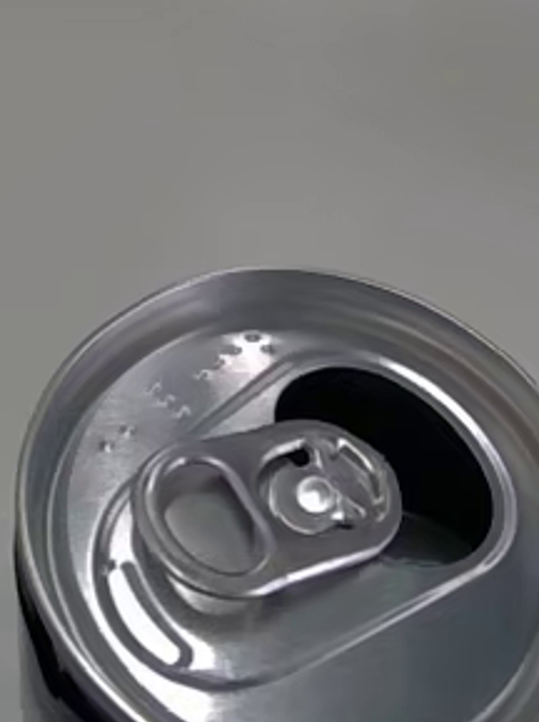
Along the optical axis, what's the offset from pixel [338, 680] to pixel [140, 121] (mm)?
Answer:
Seen from the camera, pixel [140, 121] lies further off than pixel [338, 680] by about 204 millimeters.
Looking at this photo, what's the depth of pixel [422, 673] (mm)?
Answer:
The camera is separated from pixel [422, 673] by 82 millimeters.
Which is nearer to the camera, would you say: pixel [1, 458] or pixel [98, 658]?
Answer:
Looking at pixel [1, 458] and pixel [98, 658], what sits nearer the lens is pixel [98, 658].
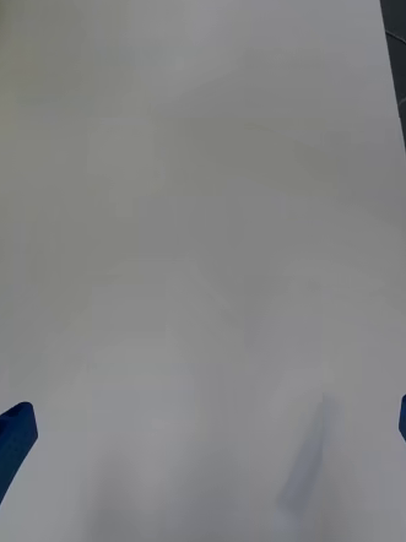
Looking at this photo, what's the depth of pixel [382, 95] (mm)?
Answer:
The camera is separated from pixel [382, 95] by 487 millimeters.
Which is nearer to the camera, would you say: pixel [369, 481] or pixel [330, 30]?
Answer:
Looking at pixel [369, 481] and pixel [330, 30], what sits nearer the lens is pixel [369, 481].
